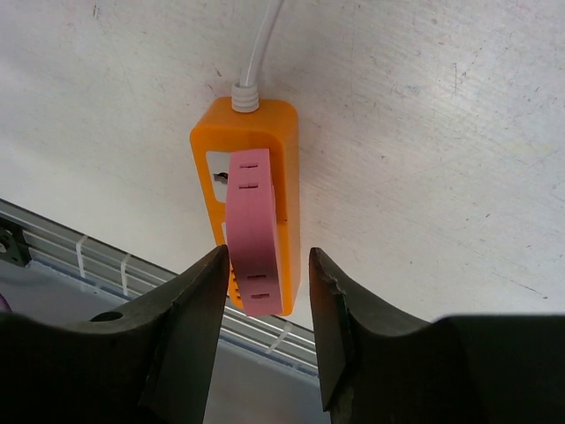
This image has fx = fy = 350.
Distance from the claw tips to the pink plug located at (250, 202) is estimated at 3.0cm.
